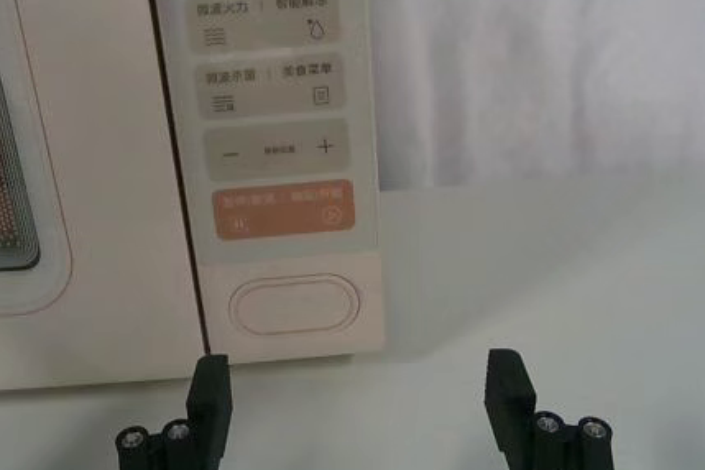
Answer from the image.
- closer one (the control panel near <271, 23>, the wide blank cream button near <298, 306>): control panel
